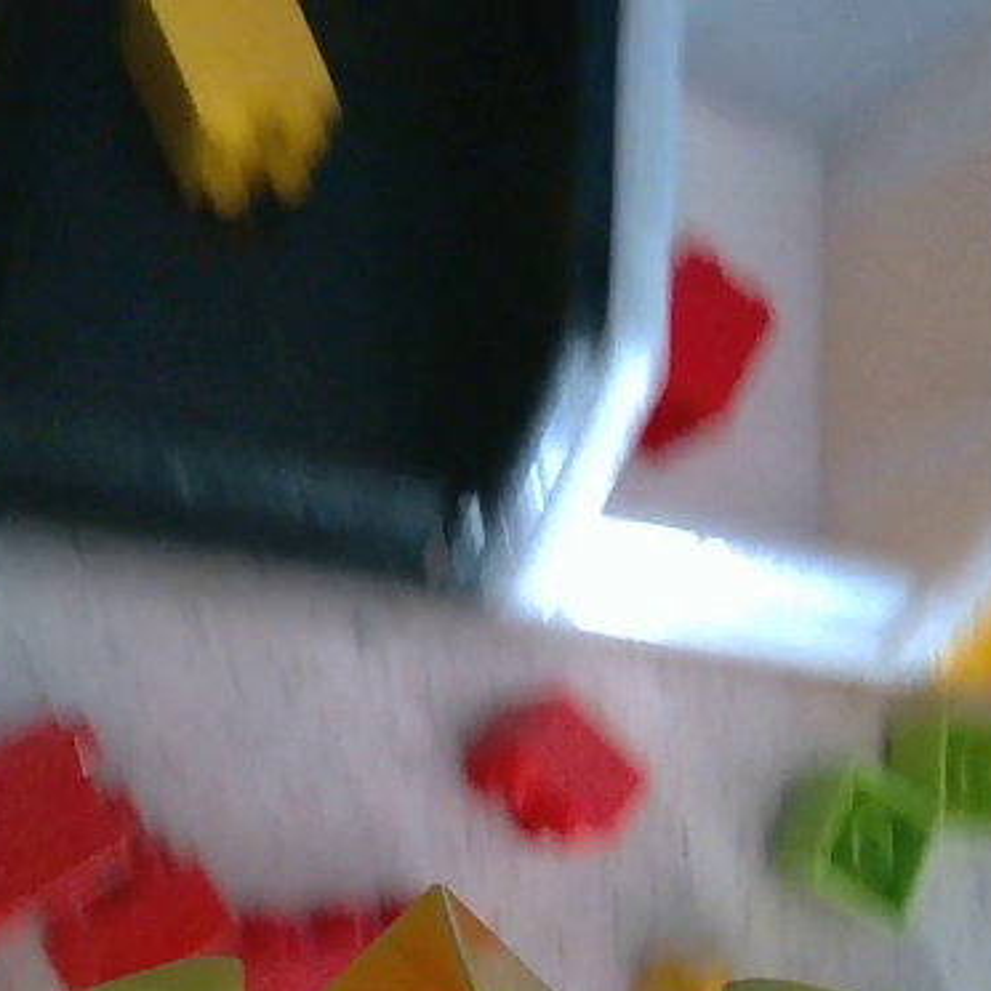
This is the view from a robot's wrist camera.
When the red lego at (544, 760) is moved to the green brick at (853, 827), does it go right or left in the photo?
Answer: right
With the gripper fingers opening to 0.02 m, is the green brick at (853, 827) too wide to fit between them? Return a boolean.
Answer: true
